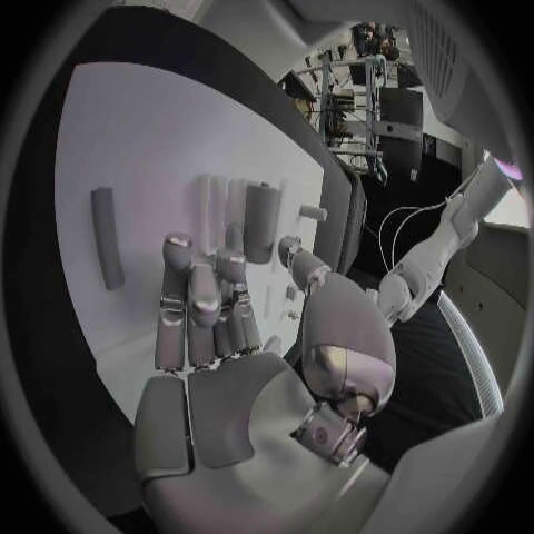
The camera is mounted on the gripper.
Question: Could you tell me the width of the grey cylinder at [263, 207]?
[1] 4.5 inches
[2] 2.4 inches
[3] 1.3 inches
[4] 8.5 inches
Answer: [3] 1.3 inches

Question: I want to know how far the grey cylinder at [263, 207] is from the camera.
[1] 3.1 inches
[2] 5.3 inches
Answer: [2] 5.3 inches

